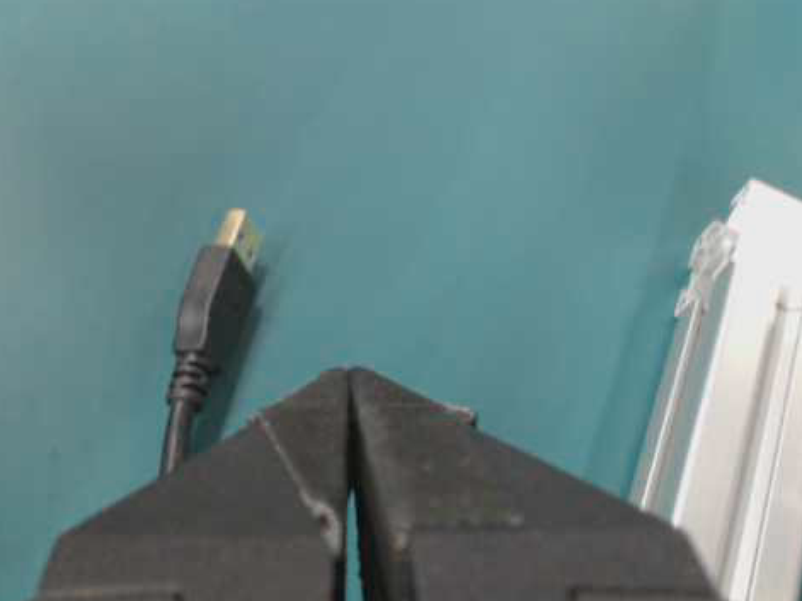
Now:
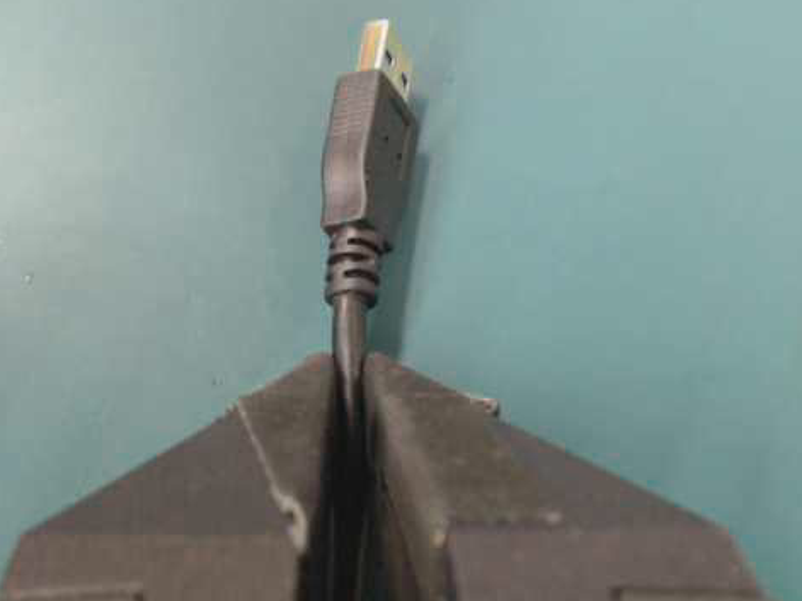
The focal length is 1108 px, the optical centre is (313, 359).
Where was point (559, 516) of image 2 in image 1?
on the gripper
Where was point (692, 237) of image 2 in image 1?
hidden
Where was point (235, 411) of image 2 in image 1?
moved
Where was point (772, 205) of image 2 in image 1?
hidden
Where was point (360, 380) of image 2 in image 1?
moved
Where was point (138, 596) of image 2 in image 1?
on the gripper
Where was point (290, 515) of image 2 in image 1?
on the gripper
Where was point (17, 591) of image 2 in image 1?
on the gripper
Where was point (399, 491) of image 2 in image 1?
on the gripper
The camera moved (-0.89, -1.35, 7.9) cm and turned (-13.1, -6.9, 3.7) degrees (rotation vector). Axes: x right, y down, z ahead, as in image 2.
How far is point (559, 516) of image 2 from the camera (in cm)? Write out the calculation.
Match in image 1: it moves with the camera, so can't triangulate
Depth by eye ≈ 9.6 cm
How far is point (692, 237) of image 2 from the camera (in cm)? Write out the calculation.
Match in image 1: hidden, so can't triangulate
Depth by eye ≈ 15.5 cm
